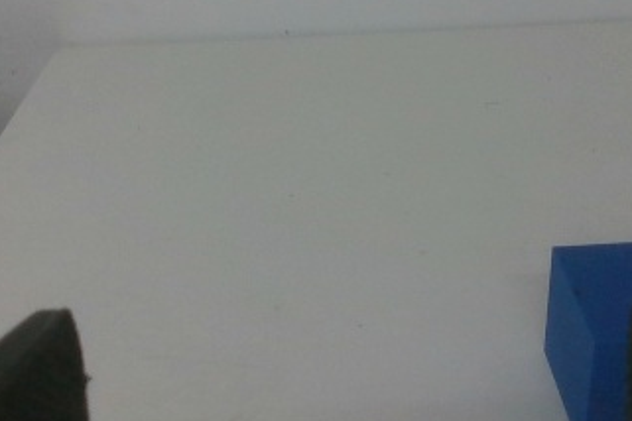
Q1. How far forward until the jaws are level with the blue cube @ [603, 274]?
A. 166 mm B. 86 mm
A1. A

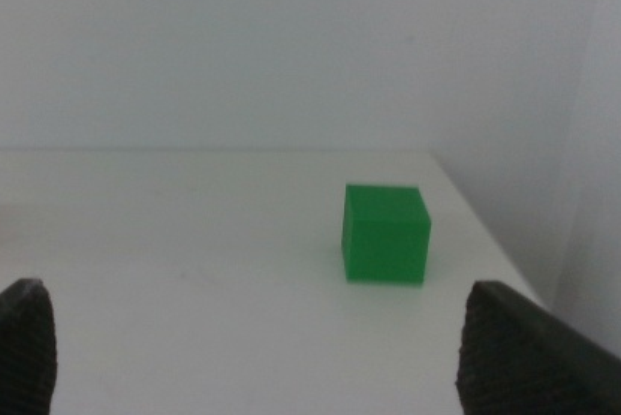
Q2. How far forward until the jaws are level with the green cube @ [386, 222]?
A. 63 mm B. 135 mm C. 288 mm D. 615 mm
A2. C

